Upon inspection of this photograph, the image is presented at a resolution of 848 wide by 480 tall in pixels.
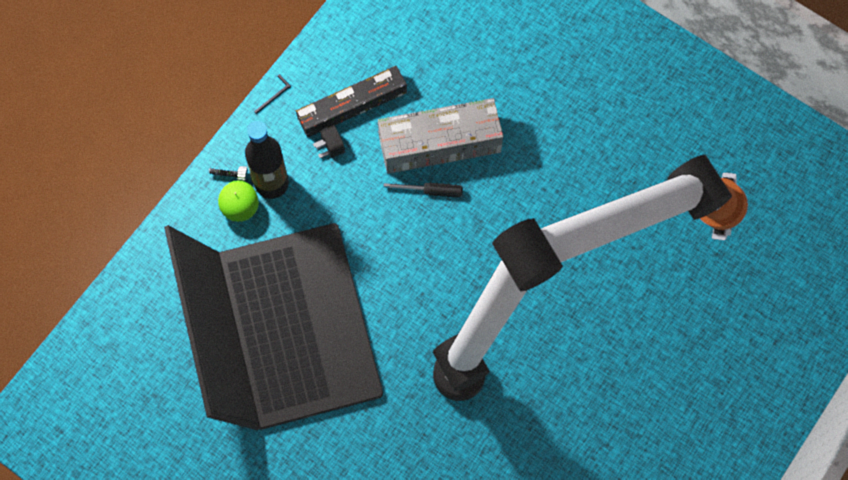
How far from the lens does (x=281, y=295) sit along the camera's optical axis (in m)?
2.256

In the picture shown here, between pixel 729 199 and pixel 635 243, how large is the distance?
360mm

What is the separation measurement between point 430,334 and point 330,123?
0.409 m

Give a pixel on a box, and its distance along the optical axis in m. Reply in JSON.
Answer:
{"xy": [351, 101], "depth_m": 2.340}

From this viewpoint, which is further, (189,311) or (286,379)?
(286,379)

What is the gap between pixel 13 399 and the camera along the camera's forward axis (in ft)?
7.249

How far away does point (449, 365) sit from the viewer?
6.904ft

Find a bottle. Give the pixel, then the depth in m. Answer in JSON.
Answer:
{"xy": [265, 162], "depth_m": 2.179}

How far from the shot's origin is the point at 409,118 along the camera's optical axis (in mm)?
2296

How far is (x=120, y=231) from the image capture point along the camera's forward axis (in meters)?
3.051

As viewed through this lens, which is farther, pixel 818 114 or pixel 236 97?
pixel 236 97

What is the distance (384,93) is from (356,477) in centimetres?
65.6

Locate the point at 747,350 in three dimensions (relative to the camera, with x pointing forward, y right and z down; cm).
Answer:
(224.5, 53.4, 18.2)

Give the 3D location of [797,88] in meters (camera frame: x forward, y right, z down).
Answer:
(2.362, 0.649, -0.263)

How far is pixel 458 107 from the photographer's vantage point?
7.556 ft

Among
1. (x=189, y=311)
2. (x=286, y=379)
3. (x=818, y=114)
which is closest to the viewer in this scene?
(x=189, y=311)

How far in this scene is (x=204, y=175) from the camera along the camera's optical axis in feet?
7.661

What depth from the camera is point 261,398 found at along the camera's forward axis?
86.62 inches

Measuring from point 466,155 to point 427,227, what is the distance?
0.468 feet
